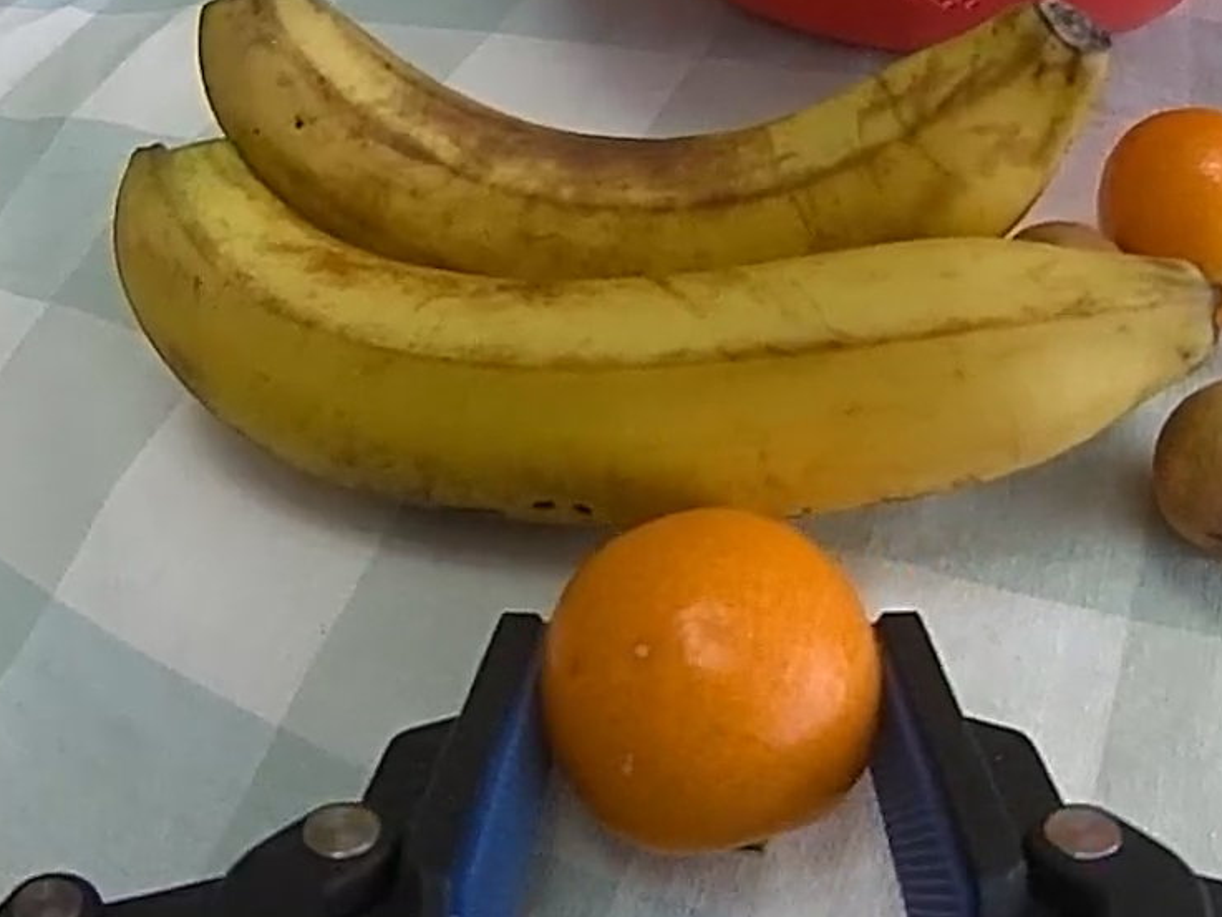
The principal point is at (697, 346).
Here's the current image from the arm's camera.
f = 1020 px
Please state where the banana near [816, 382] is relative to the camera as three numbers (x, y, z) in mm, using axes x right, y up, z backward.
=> [13, 0, -115]
